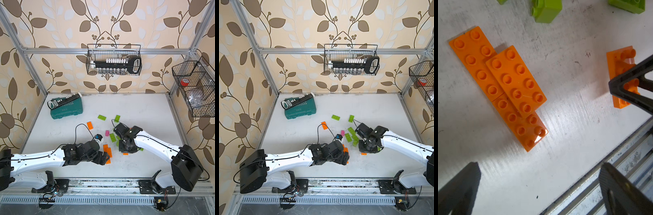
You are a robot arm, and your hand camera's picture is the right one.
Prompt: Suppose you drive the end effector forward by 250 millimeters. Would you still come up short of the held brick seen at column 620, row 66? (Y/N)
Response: N

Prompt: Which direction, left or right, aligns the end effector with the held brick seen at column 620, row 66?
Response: right

